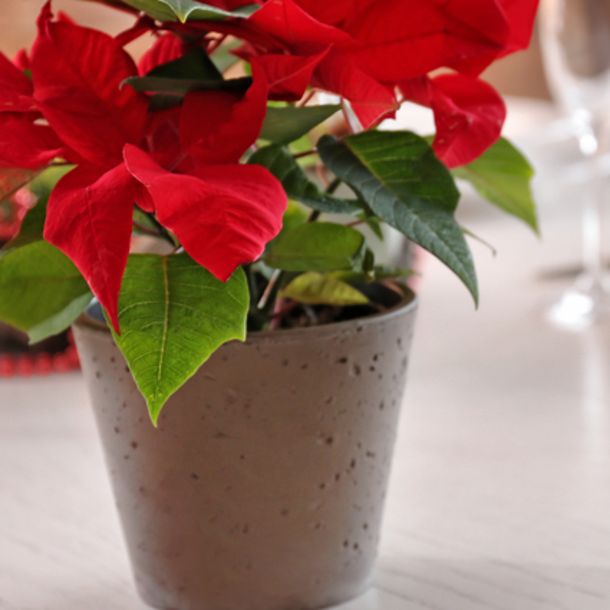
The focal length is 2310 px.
Input: Pick the farther one: the gray concrete pot seen at [257, 467] or the wine glass seen at [593, 52].
Output: The wine glass
Input: Give an estimate of the distance between the spot at pixel [177, 276] and the gray concrete pot seen at [257, 467]. (in m) No need to be exact.
Output: Roughly 0.09 meters
Input: Find the distance between the wine glass seen at [593, 52] and the pot rim seen at [286, 330]. (in m) No need to be exact.
Output: Roughly 0.48 meters
Input: So how far away from us is the pot rim seen at [286, 330] in this picture? (in m) No need to be exact.
Output: Roughly 0.80 meters
Input: Determine the distance from the spot at pixel [175, 326] to the spot at pixel [53, 122]. (in m) No need to be exact.
Output: Roughly 0.08 meters
Input: Depth to the spot at pixel [53, 122], please. (in m) No need to be exact.
Output: Roughly 0.75 meters
Input: Please report the distance between the lens and the spot at pixel [175, 326]. (in m) No need to be exact.
Output: Roughly 0.75 meters
